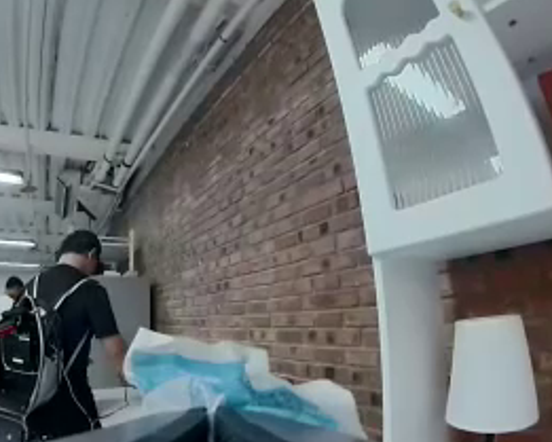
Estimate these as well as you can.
How far from the camera would you say the spot at x=92, y=138 is? (Unit: m) No need to be exact. -> 2.9 metres
Range to the wad @ x=229, y=375? (Unit: m) No need to be exact. -> 0.1 metres
i need the depth for the spot at x=322, y=278
(Unit: m) No need to be exact. -> 1.1 metres
Work out how far the spot at x=256, y=193 is from the camera's viewpoint. (Unit: m) No need to be exact. -> 1.4 metres
I'd like to know how much farther the spot at x=193, y=15 is than the spot at x=447, y=360 from where the camera is. (Unit: m) No need to be exact. -> 1.0 metres
distance from camera to the spot at x=491, y=191? (Unit: m) No need to be exact. -> 0.4 metres
